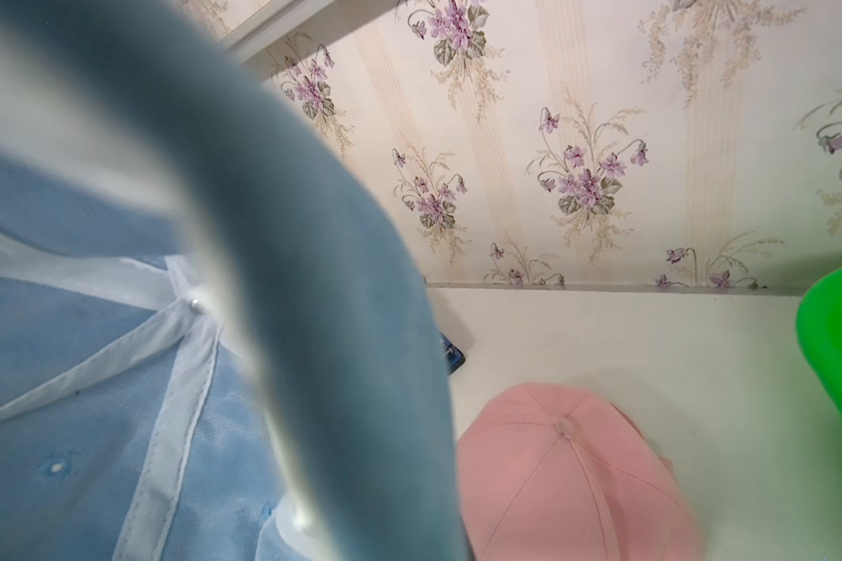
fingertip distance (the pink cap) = 16.9 cm.
